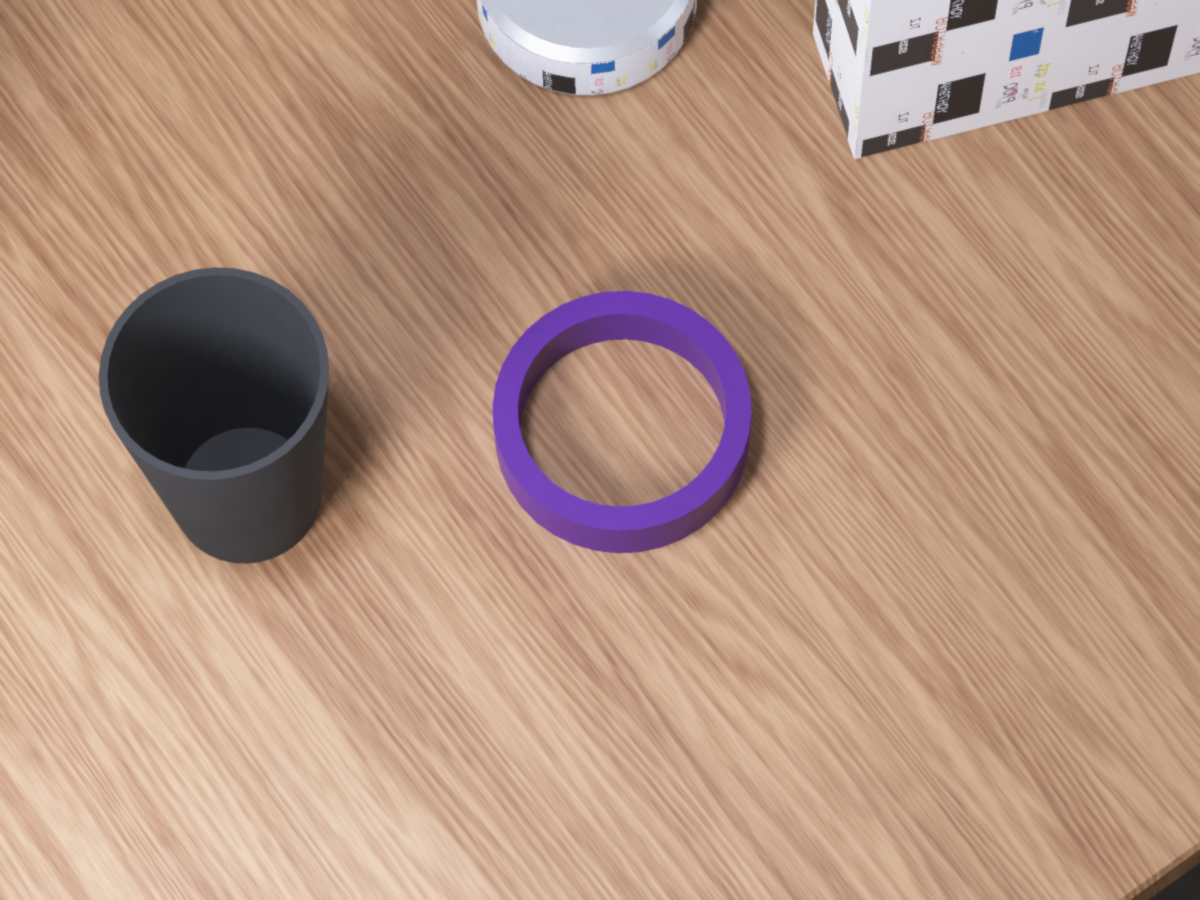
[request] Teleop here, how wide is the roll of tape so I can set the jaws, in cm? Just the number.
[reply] 9
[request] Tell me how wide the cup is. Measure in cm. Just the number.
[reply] 8
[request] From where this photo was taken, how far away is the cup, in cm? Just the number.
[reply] 142
